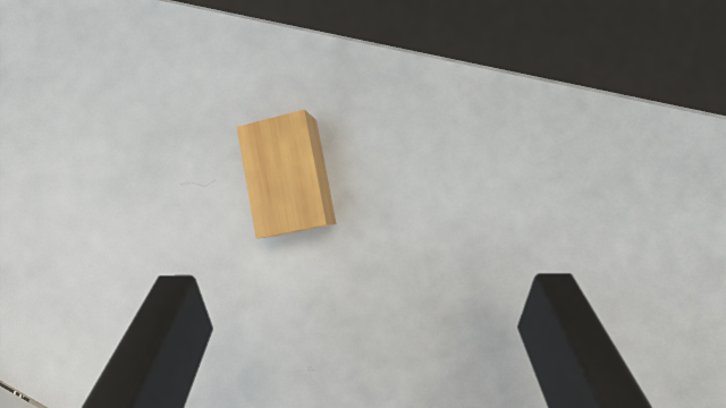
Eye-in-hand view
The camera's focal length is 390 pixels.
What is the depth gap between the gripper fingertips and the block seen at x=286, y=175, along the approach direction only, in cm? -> That'd be 5.3 cm.
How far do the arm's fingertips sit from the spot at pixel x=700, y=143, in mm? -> I estimate 130 mm.
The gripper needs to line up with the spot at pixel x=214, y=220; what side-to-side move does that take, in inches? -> 2.5 in to the left, approximately.
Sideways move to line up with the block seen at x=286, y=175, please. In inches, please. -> Best guess: 1.1 in to the left.
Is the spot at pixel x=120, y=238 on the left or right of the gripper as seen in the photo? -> Easy: left.
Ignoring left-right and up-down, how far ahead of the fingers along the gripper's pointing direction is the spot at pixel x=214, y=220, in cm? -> 6.0 cm more.
